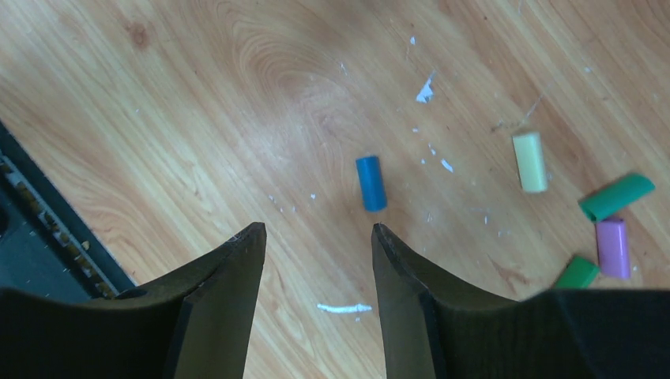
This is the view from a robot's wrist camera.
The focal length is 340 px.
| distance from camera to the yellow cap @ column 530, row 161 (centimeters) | 17.4 |
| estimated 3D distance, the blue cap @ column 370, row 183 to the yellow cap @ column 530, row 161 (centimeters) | 8.3 |
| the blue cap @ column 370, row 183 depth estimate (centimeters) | 19.0 |
